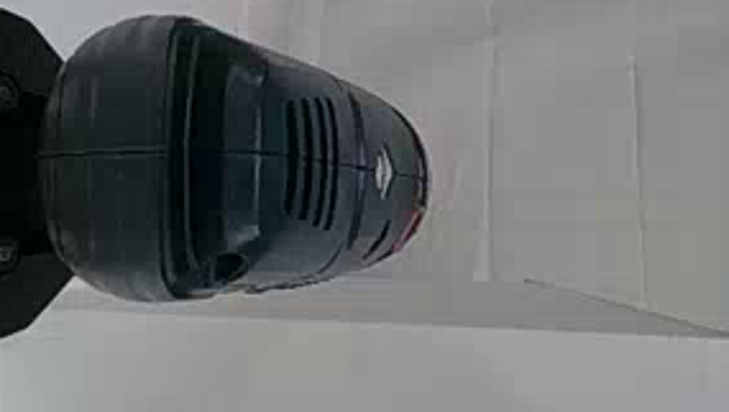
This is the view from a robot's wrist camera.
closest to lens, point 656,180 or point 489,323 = Point 489,323.
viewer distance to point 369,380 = 11.5 inches.
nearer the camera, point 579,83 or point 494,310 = Point 494,310.
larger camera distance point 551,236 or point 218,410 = Point 551,236.
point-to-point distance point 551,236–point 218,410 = 27.3 inches.
